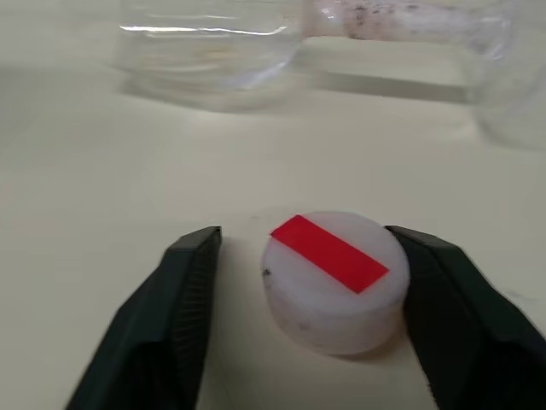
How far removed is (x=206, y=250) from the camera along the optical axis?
8.5 centimetres

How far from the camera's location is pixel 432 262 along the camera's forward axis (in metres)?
0.074

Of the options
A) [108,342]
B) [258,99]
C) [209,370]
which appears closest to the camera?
[108,342]

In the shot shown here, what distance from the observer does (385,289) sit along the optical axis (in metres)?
0.076

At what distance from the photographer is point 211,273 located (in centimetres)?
8.8

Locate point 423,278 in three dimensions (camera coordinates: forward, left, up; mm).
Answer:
(77, -35, -17)

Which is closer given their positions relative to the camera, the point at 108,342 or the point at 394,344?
the point at 108,342

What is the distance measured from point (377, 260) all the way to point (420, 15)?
4.89 inches

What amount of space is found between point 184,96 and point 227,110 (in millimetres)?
25

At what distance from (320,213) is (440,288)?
3.6 centimetres

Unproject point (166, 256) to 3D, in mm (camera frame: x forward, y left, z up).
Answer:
(76, 23, -12)

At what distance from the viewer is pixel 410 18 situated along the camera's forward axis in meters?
0.146

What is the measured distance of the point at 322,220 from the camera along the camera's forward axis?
0.300 ft

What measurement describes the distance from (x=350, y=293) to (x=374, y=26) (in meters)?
0.125

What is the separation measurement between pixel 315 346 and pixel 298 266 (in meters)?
0.021

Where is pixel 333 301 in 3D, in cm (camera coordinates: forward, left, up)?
(7.5, -1.4, -2.1)

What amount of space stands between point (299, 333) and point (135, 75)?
166mm

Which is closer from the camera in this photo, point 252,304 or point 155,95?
point 252,304

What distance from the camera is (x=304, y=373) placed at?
0.084 m

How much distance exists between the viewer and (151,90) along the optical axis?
0.580 feet

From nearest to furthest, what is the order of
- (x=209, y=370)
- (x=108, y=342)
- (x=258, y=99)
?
(x=108, y=342) → (x=209, y=370) → (x=258, y=99)

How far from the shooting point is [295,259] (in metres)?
0.083

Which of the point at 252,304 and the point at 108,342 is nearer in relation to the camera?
the point at 108,342
